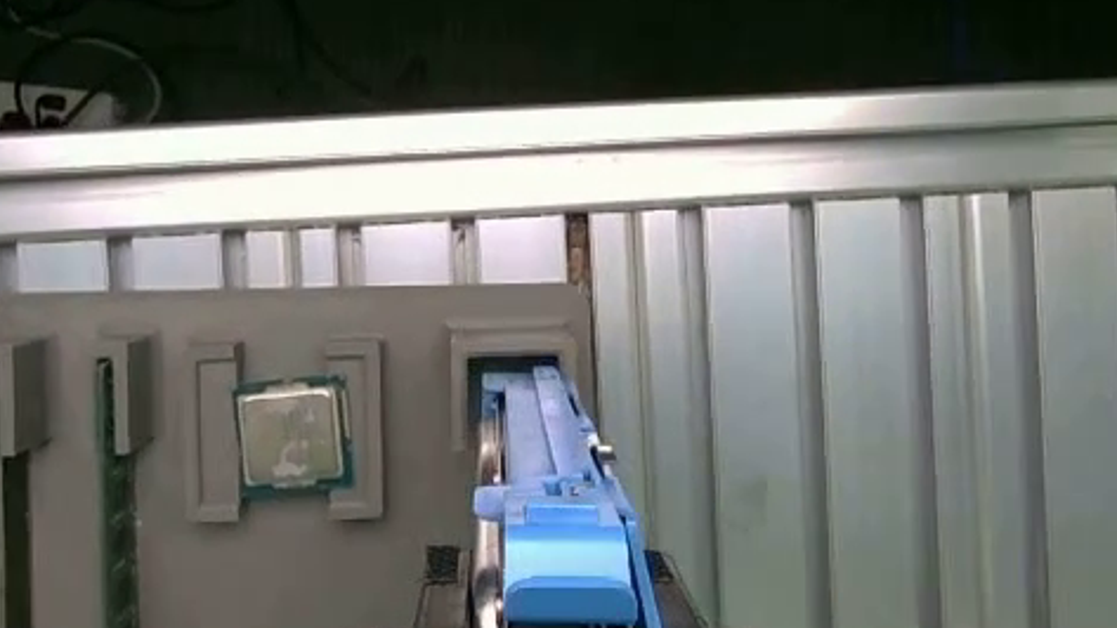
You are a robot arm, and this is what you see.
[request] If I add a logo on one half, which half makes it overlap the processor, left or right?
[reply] left
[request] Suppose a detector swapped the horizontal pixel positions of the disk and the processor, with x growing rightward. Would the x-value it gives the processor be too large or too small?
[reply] too large
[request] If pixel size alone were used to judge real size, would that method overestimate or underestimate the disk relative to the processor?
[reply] overestimate
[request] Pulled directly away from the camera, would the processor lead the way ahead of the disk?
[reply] yes
